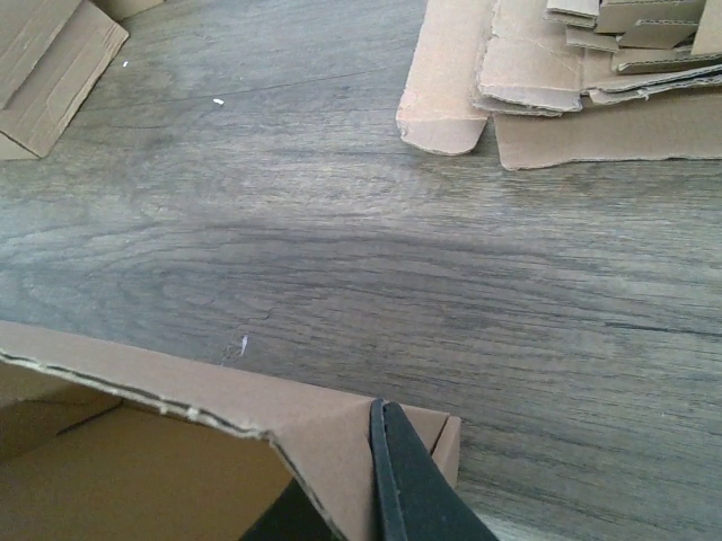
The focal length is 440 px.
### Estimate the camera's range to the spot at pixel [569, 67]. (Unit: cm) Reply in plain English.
The spot at pixel [569, 67] appears at a camera distance of 25.6 cm.

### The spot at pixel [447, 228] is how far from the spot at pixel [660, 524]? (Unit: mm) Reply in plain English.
The actual distance between the spot at pixel [660, 524] and the spot at pixel [447, 228] is close to 157 mm.

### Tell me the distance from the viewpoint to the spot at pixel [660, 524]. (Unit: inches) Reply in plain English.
The estimated depth of the spot at pixel [660, 524] from the camera is 6.3 in.

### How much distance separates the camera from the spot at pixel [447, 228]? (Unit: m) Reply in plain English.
The spot at pixel [447, 228] is at a depth of 0.246 m.

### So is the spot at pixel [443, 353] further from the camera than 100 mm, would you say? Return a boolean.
True

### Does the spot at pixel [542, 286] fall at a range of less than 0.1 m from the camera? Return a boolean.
False

